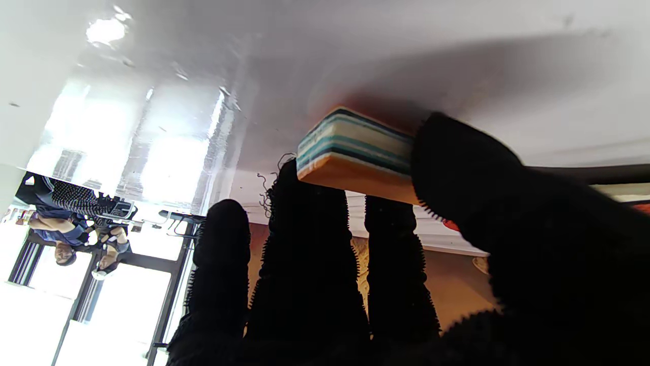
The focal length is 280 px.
<question>the depth at the handle at (355, 153) in cm?</question>
<answer>8</answer>
<question>Check the photo: how much farther is pixel (106, 231) than pixel (278, 40) in cm?</question>
<answer>313</answer>
<question>what's the real distance pixel (72, 234) to pixel (278, 40)
Use cm.</question>
<answer>398</answer>
<question>Is the camera more than 120 centimetres away from pixel (72, 234)? (Y/N)</question>
<answer>Y.</answer>
<question>What is the true 3D distance from the handle at (355, 153) to pixel (48, 350) in cm?</question>
<answer>429</answer>
<question>Depth reading at pixel (39, 274) in cm?</question>
<answer>305</answer>
<question>How much distance lies between pixel (124, 44) and pixel (106, 231), point to point in cm?</question>
<answer>404</answer>
<question>Which one is more distant from the lens: pixel (48, 350) or pixel (371, 82)?</question>
<answer>pixel (48, 350)</answer>
